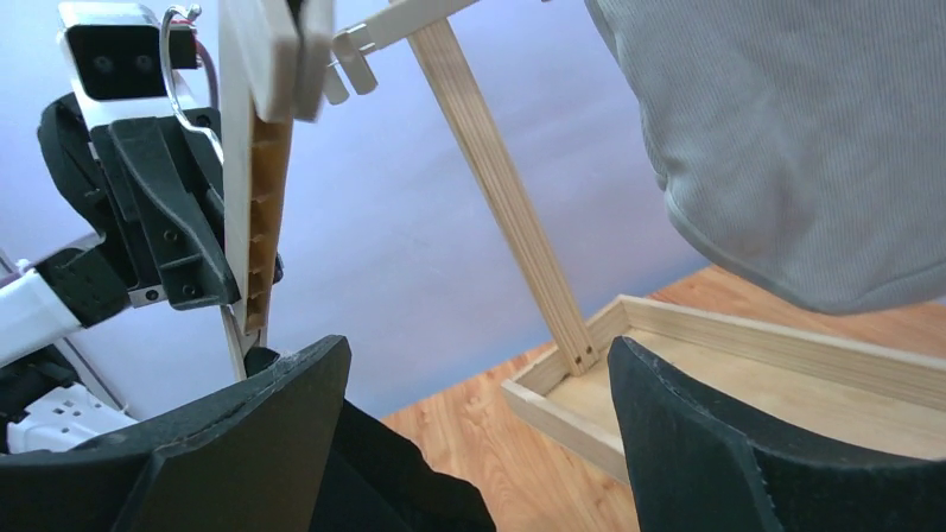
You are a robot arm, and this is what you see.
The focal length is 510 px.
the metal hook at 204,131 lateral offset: Left by 15.1 cm.
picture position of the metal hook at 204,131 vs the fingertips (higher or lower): Higher.
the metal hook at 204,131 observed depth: 26.9 cm.
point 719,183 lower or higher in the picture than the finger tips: Higher.
